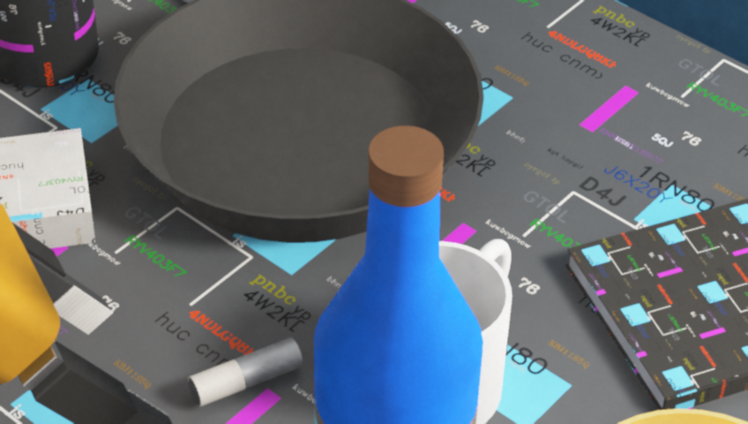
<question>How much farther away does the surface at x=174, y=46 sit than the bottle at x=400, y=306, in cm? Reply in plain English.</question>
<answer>About 43.9 cm further away.</answer>
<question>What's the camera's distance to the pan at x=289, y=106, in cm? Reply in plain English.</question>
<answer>114.4 cm.</answer>
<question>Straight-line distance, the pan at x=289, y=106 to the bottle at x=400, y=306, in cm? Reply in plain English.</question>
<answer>Best guess: 45.4 cm.</answer>
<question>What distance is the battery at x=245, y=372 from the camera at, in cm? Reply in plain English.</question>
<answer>96.0 cm, roughly.</answer>
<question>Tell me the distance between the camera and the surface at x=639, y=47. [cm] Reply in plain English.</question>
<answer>Close to 120.2 cm.</answer>
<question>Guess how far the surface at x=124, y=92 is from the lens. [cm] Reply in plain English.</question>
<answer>Somewhere near 109.6 cm.</answer>
